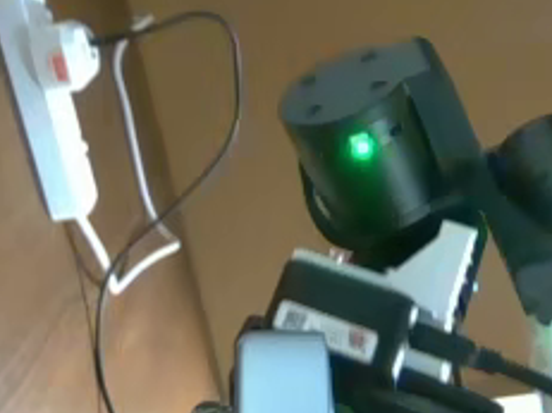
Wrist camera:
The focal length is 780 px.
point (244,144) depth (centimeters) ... 100.1
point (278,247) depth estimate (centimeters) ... 104.8
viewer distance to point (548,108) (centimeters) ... 96.4
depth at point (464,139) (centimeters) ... 30.9
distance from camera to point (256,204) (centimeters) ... 102.8
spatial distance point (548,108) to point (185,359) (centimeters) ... 54.2
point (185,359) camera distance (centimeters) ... 92.7
